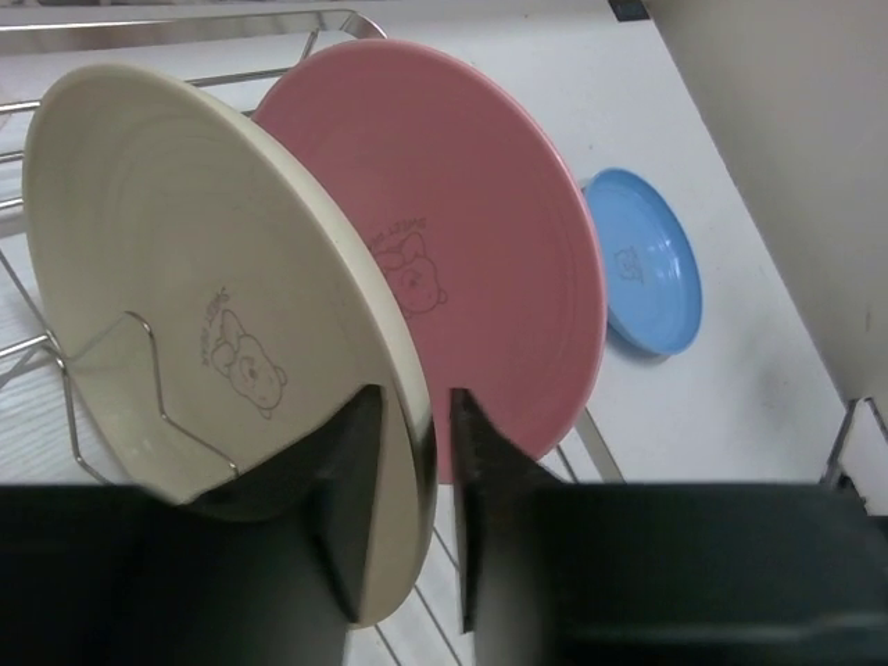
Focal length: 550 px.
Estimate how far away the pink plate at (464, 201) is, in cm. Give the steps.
True size ≈ 17.0 cm
Edges: (358, 41), (562, 436)
Apparent size = √((562 − 358)² + (436 − 41)²) = 445 px
Distance = focal length × true size ÷ apparent size = 550 × 17.0 ÷ 445 = 21.0 cm
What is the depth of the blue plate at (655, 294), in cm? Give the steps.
True size ≈ 19.8 cm
Edges: (629, 172), (665, 355)
Apparent size = √((665 − 629)² + (355 − 172)²) = 187 px
Distance = focal length × true size ÷ apparent size = 550 × 19.8 ÷ 187 = 58.2 cm
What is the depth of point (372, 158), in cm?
23.4
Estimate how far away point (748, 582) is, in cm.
3.1
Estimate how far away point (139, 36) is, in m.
0.323
